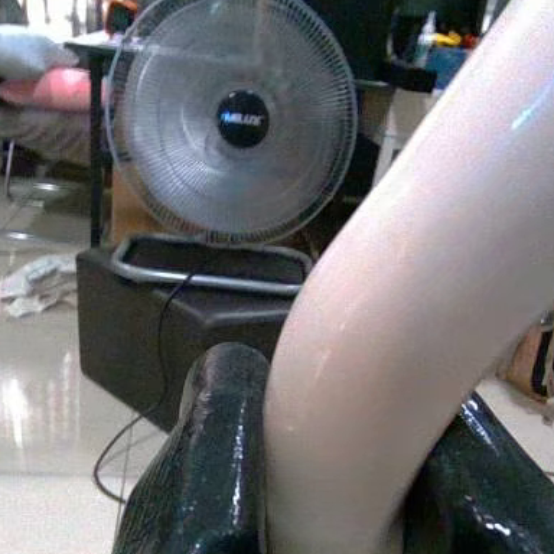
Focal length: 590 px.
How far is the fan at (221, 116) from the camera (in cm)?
99.4
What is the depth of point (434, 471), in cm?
6.3
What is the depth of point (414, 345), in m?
0.062
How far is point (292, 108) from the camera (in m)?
0.980
